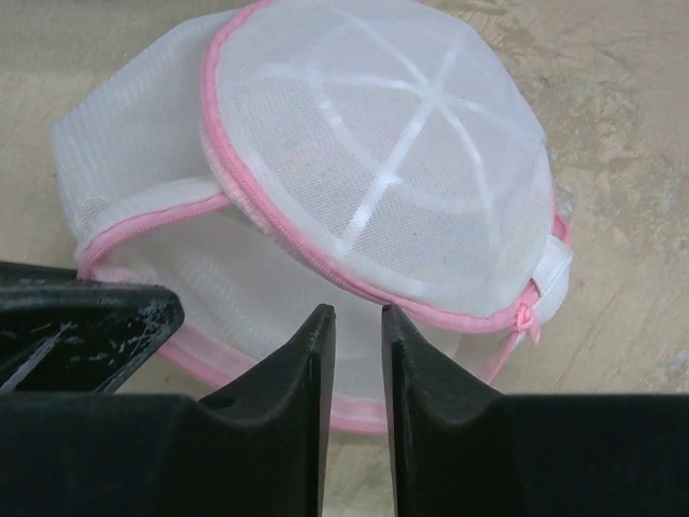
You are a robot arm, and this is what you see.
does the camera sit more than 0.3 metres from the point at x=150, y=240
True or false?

false

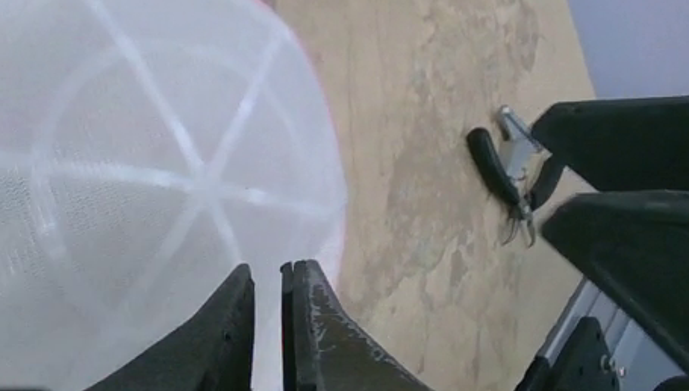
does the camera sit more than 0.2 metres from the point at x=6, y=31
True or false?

false

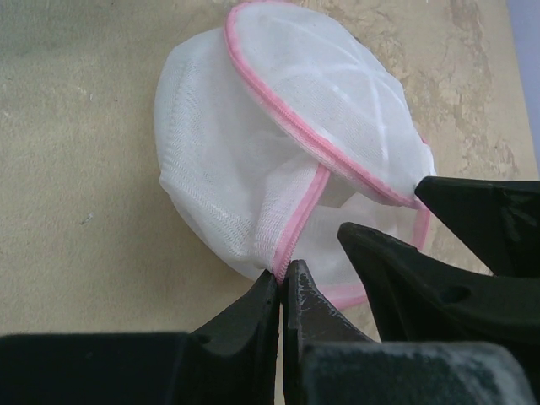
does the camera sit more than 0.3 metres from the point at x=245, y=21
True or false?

false

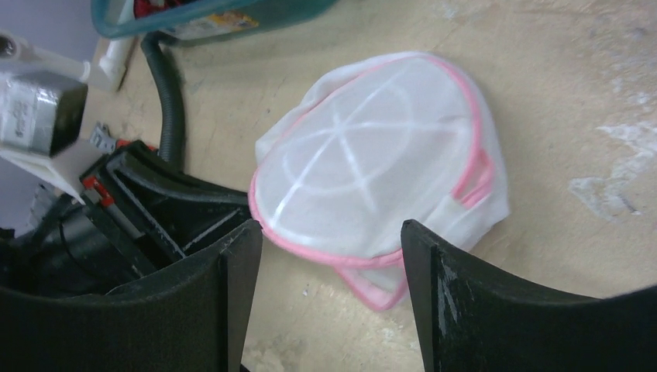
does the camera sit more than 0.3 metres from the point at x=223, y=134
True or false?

true

